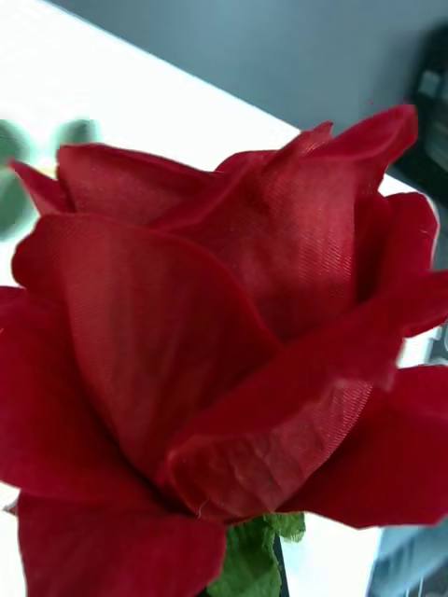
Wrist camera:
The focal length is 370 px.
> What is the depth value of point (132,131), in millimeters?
315 mm.
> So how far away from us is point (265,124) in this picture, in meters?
About 0.375 m from the camera.
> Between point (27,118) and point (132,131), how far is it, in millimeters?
Just about 81 mm.
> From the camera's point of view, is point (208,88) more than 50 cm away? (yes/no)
no
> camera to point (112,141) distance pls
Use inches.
The depth is 12.1 in.
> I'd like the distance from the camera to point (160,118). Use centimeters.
32.4 cm from the camera.
